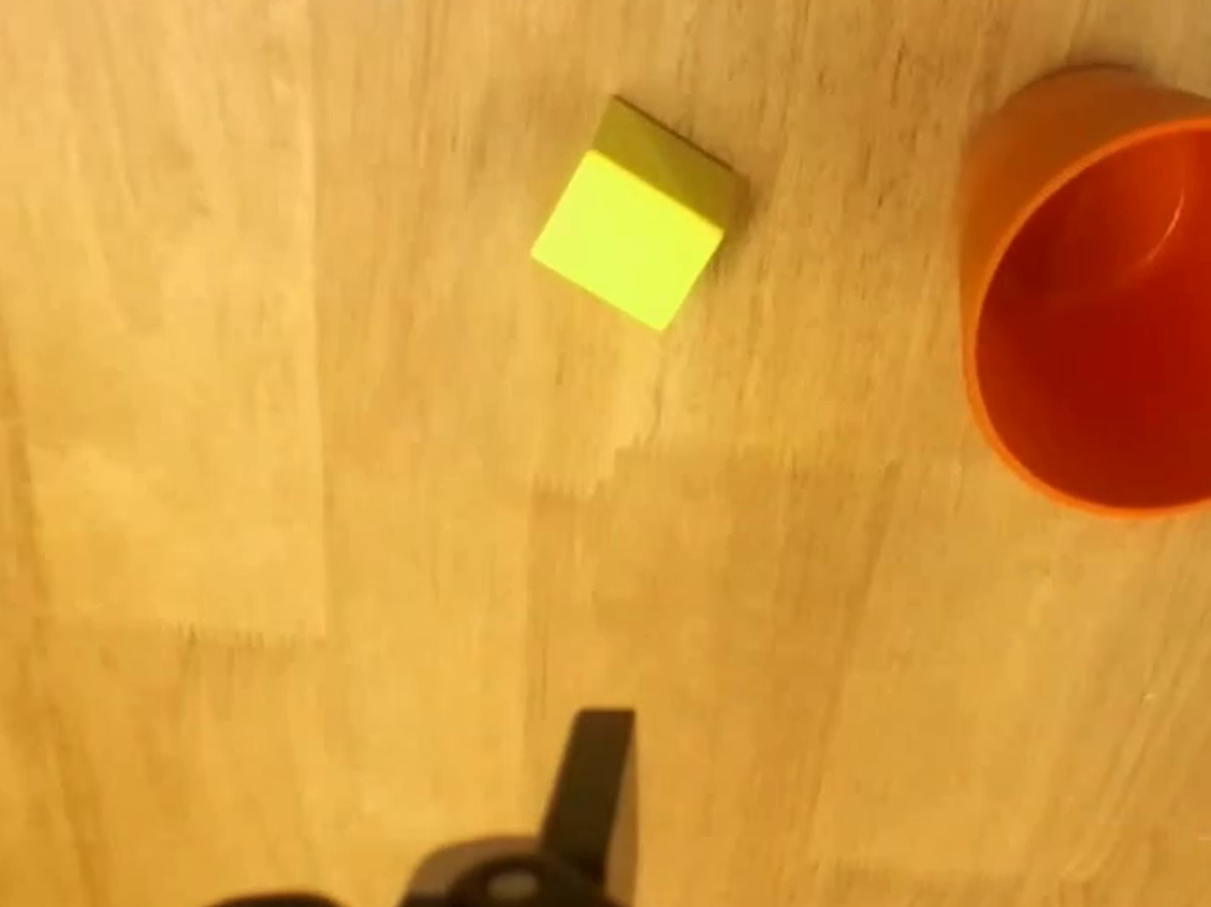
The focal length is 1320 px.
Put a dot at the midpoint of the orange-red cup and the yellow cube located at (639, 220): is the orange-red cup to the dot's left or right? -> Right.
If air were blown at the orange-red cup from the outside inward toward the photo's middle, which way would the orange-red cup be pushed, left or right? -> Left.
